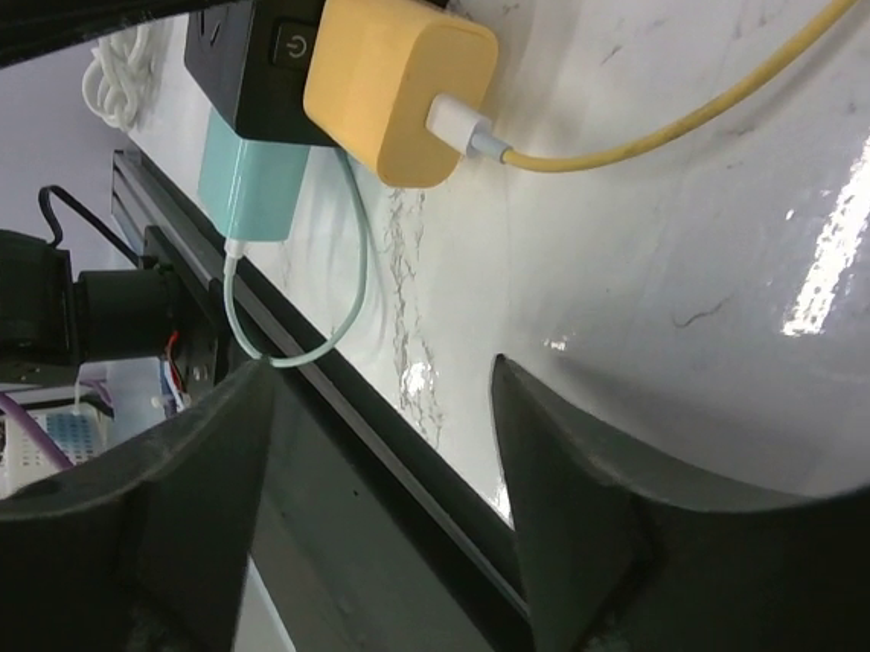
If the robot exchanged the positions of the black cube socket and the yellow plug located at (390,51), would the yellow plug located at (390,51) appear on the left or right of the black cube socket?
left

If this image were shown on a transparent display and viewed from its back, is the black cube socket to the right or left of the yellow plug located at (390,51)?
right

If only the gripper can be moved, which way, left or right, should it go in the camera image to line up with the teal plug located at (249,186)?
left

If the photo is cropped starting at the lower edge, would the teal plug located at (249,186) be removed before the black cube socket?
yes

